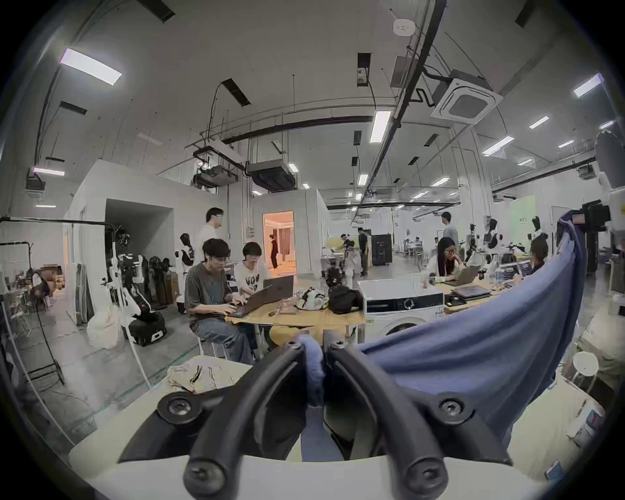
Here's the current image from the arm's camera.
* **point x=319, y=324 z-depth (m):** 1.12
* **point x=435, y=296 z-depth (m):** 1.08
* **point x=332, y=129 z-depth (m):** 5.53
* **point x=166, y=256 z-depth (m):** 3.79
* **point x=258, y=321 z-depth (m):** 1.18
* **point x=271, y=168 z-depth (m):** 4.70
